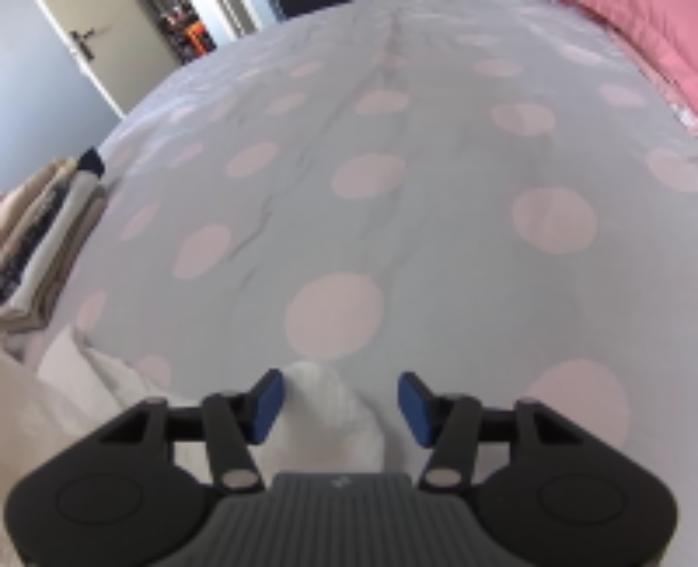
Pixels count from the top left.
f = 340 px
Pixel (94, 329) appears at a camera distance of 33.0 cm.
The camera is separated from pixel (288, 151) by 39.4 cm.
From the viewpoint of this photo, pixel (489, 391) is 18.5 cm away.
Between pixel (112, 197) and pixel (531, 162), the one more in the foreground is pixel (531, 162).
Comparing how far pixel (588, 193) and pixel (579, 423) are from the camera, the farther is pixel (588, 193).
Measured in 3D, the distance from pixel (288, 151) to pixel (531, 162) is 27.4 cm.
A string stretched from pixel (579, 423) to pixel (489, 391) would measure 6.2 cm.
